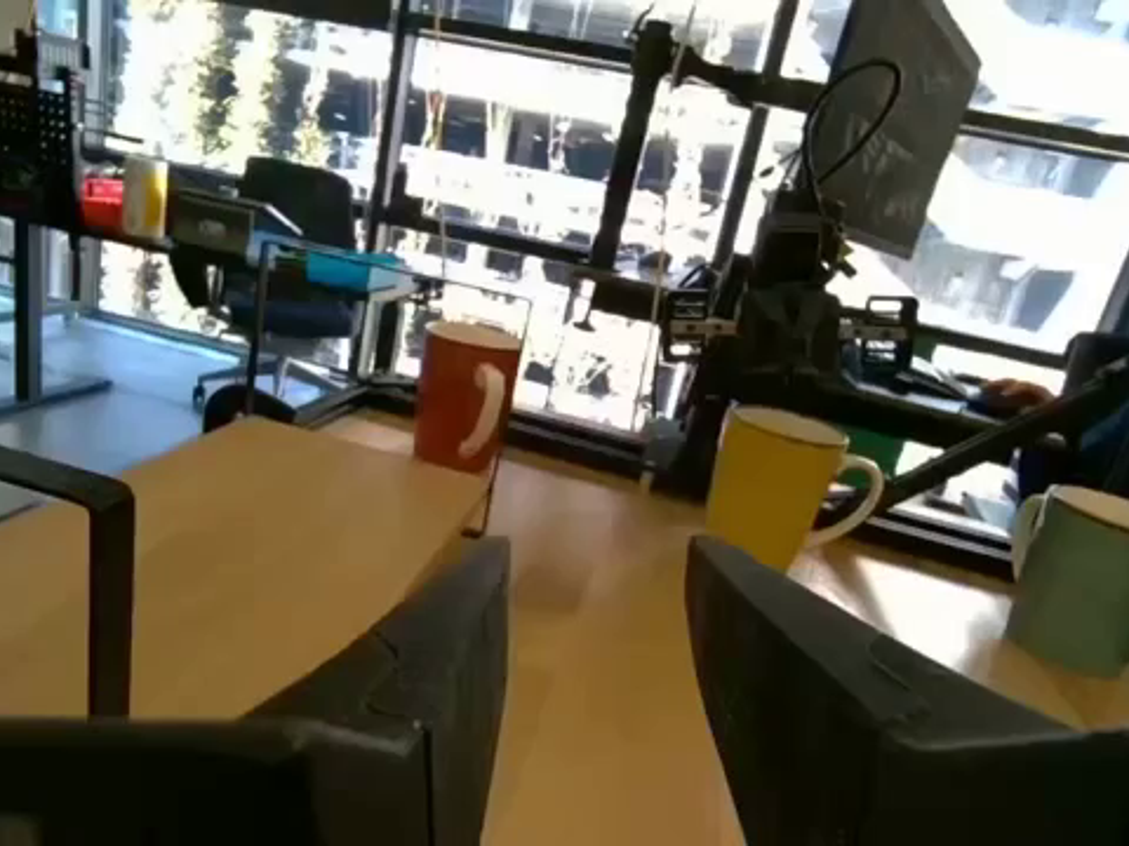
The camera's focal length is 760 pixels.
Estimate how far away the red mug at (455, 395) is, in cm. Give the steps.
Actual span ≈ 8.4 cm
Endpoints: (419, 389), (510, 405)
Span in the image = √((510 − 419)² + (405 − 389)²) = 92 px
Depth = focal length × actual span ÷ span in the image = 760 × 8.4 ÷ 92 = 69.4 cm
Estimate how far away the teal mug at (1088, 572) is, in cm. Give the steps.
Actual span ≈ 13.1 cm
Endpoints: (1045, 659), (1124, 501)
Span in the image = √((1124 − 1045)² + (659 − 501)²) = 177 px
Depth = focal length × actual span ÷ span in the image = 760 × 13.1 ÷ 177 = 56.2 cm
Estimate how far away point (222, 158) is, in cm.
332.0
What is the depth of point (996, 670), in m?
0.54
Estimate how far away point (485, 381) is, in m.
0.66
